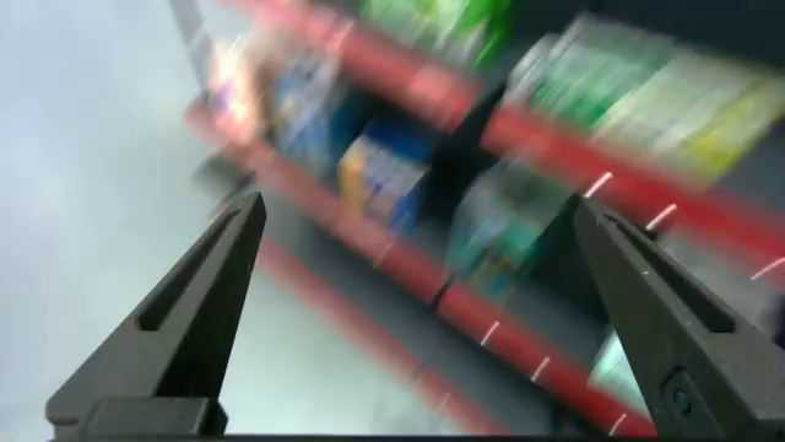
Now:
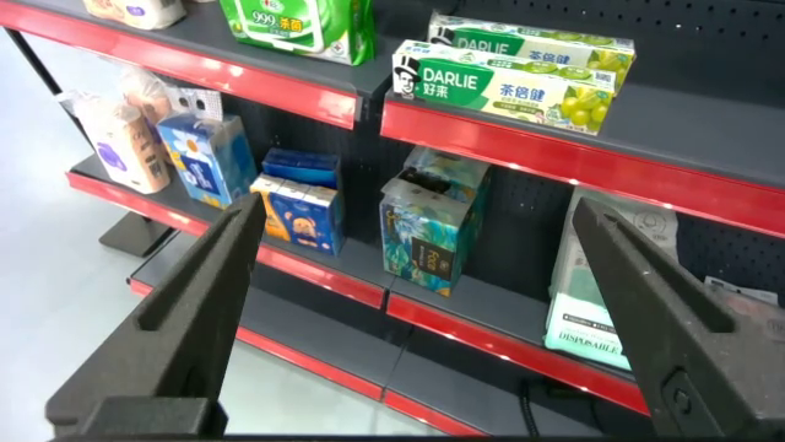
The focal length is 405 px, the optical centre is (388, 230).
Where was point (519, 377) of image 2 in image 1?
[554, 400]
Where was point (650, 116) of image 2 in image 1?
[776, 176]
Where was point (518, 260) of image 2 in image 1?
[583, 287]
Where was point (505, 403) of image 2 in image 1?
[534, 421]
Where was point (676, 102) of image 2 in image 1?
out of view
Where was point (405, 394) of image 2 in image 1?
[437, 385]
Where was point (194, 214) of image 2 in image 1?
[282, 170]
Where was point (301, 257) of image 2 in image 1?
[371, 232]
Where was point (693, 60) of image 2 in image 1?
out of view
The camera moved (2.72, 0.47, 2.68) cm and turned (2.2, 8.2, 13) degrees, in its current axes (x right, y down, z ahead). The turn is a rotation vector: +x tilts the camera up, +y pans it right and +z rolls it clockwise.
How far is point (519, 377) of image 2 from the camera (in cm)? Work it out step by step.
In image 1: (554, 400)
Lens distortion: small
Without the rotation = (554, 400) rotated by (-2.2, -8.2, -13) degrees = (526, 375)
Disparity in x = 526 − 519 = 7 px, too small to triangulate
Estimated depth ≈ 103.6 cm
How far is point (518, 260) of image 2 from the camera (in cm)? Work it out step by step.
In image 1: (583, 287)
Lens distortion: small
Without the rotation = (583, 287) rotated by (-2.2, -8.2, -13) degrees = (526, 262)
Disparity in x = 526 − 518 = 8 px, too small to triangulate
Estimated depth ≈ 80.1 cm
